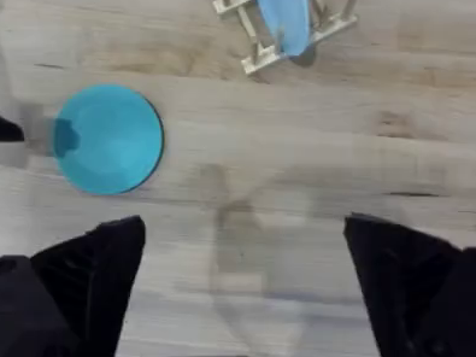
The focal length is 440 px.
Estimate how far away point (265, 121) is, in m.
0.464
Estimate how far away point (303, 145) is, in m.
0.464
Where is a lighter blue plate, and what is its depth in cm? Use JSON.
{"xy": [109, 133], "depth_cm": 46.3}
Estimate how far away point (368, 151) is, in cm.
46.2
